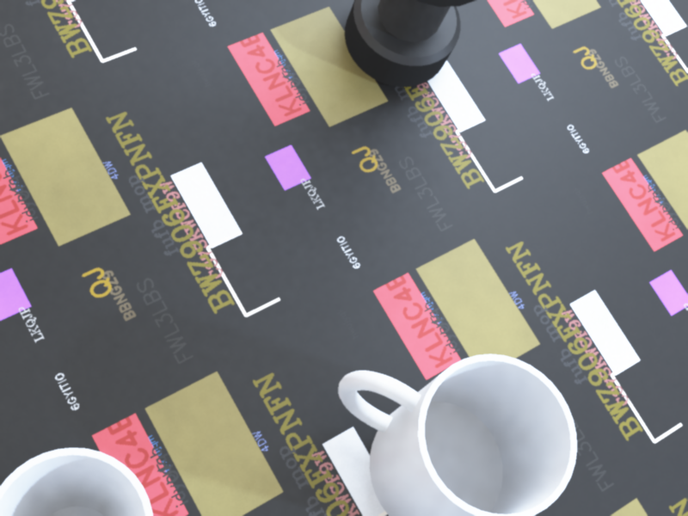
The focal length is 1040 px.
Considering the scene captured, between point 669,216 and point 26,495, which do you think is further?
point 669,216

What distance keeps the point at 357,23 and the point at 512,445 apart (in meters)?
0.277

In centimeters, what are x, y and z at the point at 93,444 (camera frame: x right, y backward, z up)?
(-13.6, -56.8, -10.1)

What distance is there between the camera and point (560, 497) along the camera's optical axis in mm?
614

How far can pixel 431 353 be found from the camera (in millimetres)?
628

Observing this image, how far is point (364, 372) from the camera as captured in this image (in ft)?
1.750

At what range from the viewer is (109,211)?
0.615m

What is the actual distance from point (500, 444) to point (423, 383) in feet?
0.188

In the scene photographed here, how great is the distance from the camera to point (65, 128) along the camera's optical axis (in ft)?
2.058

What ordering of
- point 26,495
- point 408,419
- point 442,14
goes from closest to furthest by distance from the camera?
1. point 26,495
2. point 408,419
3. point 442,14

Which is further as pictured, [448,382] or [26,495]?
[448,382]

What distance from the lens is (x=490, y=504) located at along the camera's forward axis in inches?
23.61

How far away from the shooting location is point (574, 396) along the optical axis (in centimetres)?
63.8

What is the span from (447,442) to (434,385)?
0.104 meters

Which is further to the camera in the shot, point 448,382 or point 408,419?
point 448,382

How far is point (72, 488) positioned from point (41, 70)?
0.263m

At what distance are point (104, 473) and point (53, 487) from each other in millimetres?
38

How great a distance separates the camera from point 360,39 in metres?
0.661

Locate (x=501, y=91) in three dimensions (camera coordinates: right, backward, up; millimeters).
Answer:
(106, -704, 112)

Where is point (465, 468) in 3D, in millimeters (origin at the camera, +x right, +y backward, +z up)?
(70, -604, -122)

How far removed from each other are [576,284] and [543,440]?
14.5cm

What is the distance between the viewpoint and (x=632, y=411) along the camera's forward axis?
64.4 cm

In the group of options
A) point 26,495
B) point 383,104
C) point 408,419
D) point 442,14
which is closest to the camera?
point 26,495
